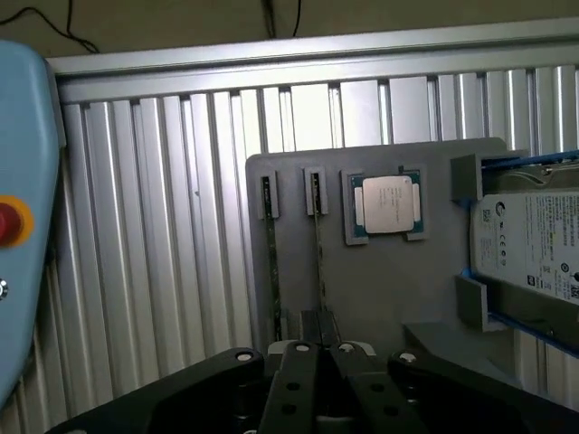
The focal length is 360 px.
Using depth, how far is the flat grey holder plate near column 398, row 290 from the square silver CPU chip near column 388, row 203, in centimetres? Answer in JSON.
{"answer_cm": 7.2}
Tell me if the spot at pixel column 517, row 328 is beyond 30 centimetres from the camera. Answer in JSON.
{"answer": false}
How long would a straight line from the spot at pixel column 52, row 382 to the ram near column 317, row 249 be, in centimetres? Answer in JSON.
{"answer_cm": 24.7}
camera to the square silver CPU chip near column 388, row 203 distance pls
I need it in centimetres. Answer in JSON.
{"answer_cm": 26.6}
